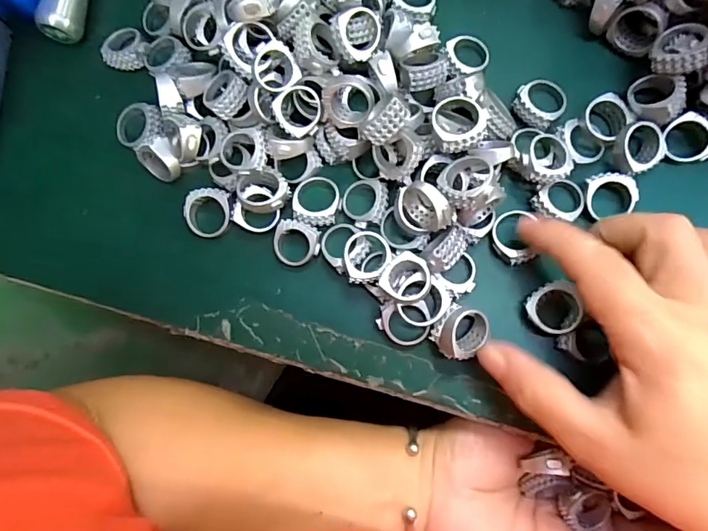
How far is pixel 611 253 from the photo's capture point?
0.190m

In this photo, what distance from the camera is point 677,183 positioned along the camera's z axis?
0.770ft

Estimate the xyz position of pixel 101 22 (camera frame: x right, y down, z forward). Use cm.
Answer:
(-14.2, -13.7, 27.3)

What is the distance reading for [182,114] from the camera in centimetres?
24.5

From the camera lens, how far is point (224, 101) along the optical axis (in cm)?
23.5

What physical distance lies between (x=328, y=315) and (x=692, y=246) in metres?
0.157

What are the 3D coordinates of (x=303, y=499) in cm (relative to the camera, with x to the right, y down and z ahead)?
(-2.5, 11.5, 23.8)

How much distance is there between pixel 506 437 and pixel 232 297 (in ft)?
0.504

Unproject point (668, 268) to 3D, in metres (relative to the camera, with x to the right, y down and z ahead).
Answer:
(0.122, 0.001, 0.187)

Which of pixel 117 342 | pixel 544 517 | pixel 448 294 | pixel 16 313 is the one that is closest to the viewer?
pixel 448 294

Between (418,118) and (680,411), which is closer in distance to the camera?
(680,411)

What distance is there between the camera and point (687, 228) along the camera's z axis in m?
0.189

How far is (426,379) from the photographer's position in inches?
9.18

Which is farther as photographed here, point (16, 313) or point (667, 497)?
point (16, 313)

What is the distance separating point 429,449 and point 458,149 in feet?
0.488

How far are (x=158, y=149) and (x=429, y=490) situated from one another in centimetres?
21.3

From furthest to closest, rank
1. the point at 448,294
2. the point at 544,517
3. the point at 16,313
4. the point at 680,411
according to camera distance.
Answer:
the point at 16,313, the point at 544,517, the point at 448,294, the point at 680,411

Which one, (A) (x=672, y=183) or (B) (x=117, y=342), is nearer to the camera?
(A) (x=672, y=183)

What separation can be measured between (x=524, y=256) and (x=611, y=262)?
4.4 cm

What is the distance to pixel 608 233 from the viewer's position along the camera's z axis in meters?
0.208

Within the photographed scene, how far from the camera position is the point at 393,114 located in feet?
0.695

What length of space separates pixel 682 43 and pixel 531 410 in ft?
0.586

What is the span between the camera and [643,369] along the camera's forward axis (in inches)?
6.96
